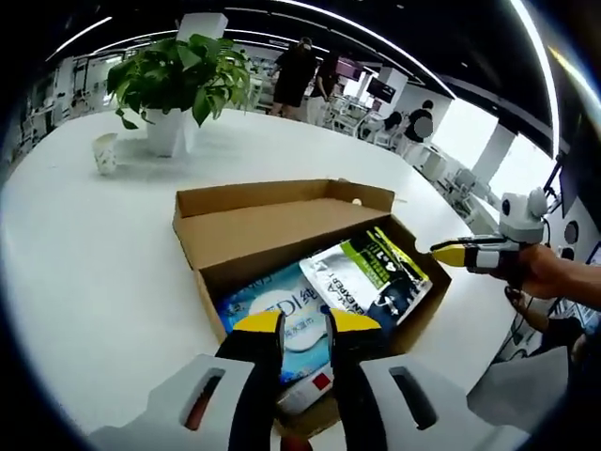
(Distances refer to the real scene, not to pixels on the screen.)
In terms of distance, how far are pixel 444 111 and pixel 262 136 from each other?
6.288m

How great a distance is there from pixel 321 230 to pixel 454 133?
19.991 ft

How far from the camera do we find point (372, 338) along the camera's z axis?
71mm

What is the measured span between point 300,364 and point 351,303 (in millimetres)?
79

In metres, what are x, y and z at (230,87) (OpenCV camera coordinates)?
(-0.185, -0.327, 0.367)

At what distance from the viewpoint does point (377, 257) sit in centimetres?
24.4

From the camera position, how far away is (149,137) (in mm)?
326

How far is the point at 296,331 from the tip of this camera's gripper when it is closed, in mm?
71

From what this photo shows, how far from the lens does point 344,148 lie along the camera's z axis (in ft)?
2.595

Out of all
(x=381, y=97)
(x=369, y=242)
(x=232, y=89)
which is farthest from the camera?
(x=381, y=97)

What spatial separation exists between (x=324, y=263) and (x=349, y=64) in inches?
140.30

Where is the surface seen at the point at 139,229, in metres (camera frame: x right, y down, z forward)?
(-0.259, 0.008, 0.224)

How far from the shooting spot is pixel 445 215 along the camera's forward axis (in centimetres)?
68.4

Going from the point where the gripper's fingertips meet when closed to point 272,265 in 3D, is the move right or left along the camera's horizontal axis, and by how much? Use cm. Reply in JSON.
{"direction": "left", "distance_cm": 3.3}

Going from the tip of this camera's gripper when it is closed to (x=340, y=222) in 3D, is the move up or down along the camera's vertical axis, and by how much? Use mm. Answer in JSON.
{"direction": "up", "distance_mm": 53}

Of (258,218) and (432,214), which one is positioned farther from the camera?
(432,214)

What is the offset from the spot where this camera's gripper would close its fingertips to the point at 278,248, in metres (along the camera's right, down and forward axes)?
(-0.025, -0.028, 0.062)

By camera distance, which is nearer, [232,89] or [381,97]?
[232,89]

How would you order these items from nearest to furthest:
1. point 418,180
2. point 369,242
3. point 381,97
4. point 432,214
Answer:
point 369,242 → point 432,214 → point 418,180 → point 381,97

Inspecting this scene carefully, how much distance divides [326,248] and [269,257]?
0.076m

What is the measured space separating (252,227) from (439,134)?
20.546ft

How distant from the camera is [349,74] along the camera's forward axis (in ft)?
8.529

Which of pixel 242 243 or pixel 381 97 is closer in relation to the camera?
pixel 242 243

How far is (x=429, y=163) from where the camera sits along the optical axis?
4158mm

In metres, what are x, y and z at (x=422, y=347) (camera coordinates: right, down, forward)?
(0.181, 0.195, 0.232)

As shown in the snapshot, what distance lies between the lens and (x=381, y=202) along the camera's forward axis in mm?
323

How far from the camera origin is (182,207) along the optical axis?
0.240m
